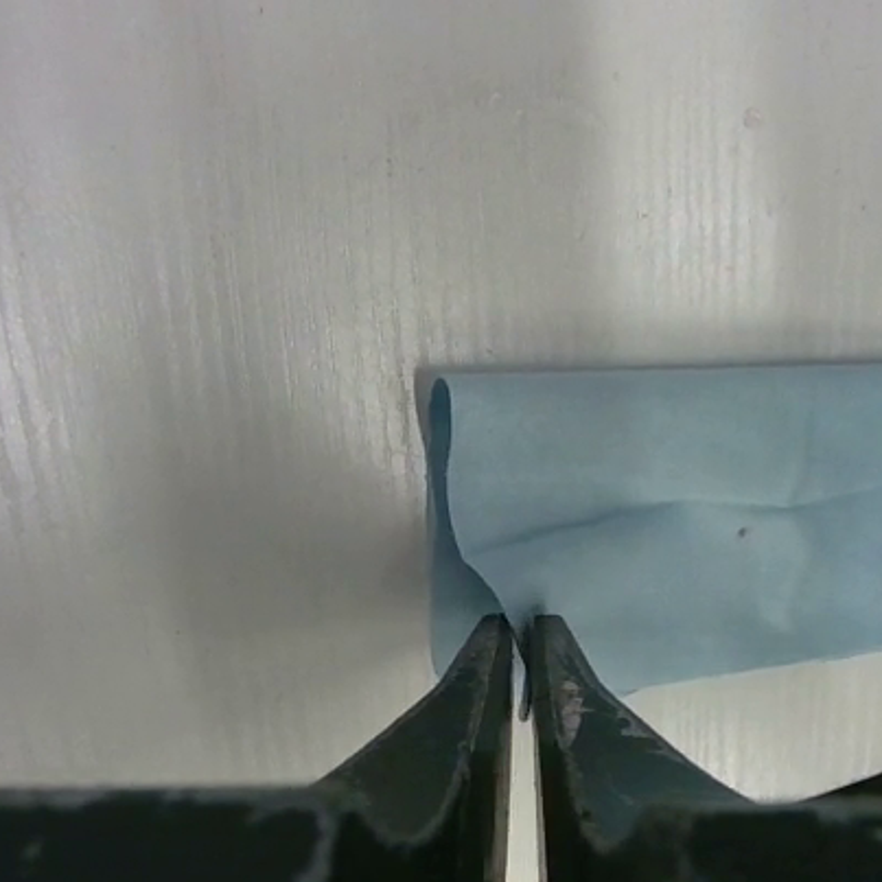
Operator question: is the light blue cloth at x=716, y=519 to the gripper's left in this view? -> No.
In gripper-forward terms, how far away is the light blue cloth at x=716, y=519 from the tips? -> 2.7 centimetres.
